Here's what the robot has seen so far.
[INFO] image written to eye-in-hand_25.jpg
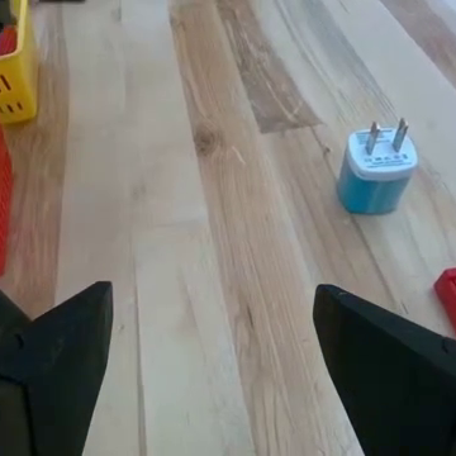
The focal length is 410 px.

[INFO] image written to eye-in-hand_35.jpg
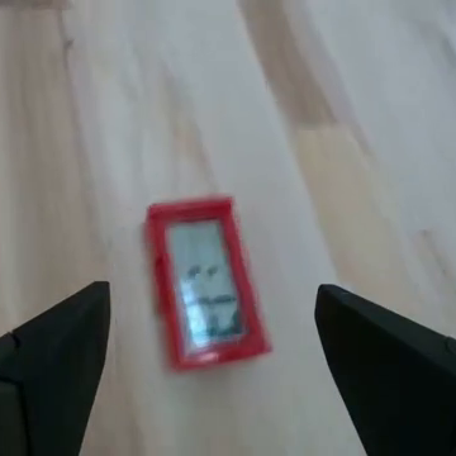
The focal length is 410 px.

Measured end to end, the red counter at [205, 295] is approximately 2.4 inches.
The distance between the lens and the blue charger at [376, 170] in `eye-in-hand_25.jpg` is 7.7 inches.
